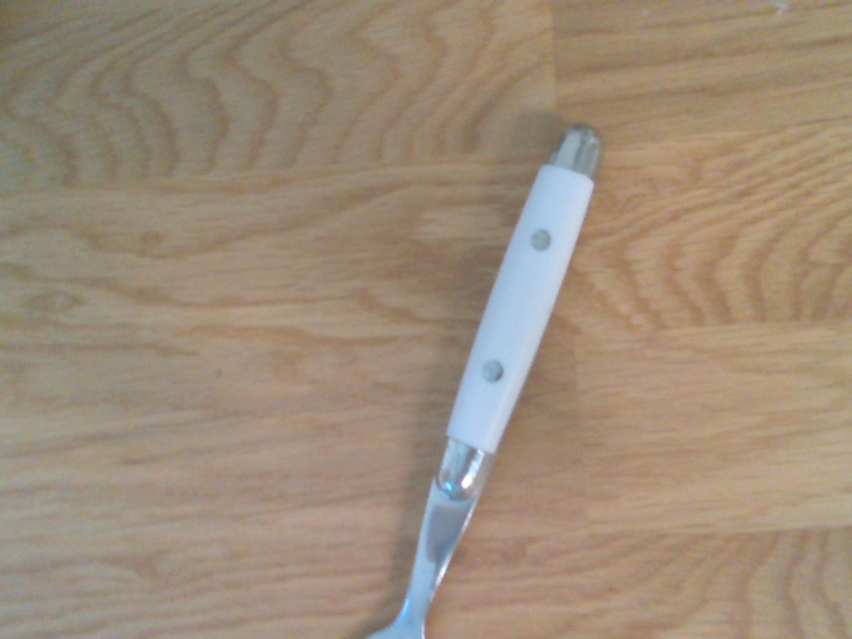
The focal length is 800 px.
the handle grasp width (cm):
1.6
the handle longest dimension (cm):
7.5
